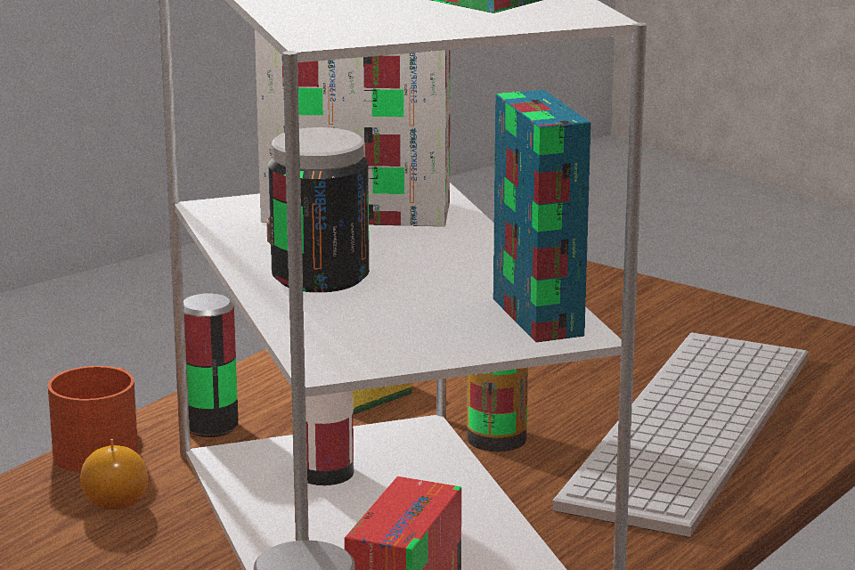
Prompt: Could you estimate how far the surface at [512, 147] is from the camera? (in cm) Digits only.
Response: 157

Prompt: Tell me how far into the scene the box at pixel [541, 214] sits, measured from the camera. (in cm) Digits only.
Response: 154

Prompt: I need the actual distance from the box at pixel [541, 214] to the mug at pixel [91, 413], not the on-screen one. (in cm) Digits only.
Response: 58

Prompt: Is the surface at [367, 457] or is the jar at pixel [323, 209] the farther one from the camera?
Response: surface at [367, 457]

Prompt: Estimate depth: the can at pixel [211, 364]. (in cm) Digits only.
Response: 199

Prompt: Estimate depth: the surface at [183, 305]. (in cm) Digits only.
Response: 199

